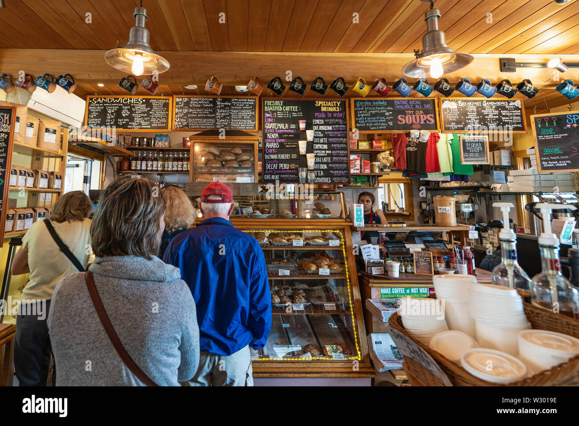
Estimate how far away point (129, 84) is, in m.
3.193
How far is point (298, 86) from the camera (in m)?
3.246
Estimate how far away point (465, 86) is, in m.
3.217
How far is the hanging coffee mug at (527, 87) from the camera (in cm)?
332.8
